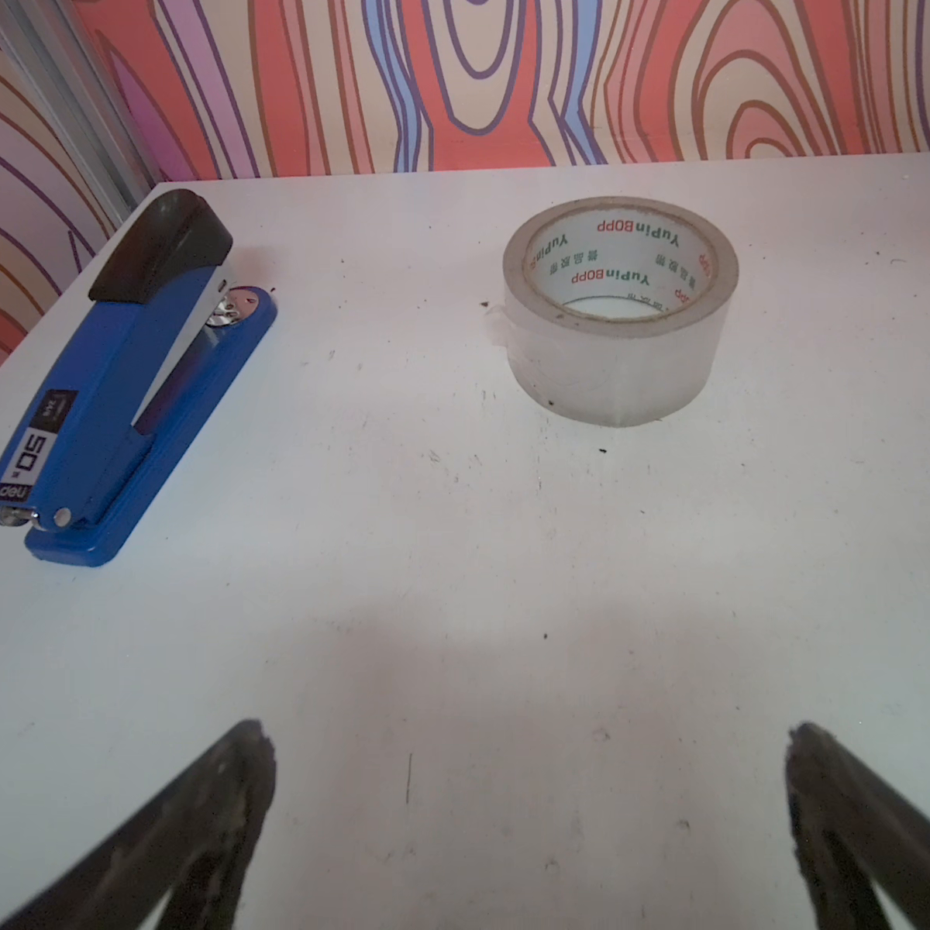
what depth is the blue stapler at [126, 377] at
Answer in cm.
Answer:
19.9
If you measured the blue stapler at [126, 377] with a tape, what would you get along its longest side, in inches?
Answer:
5.5
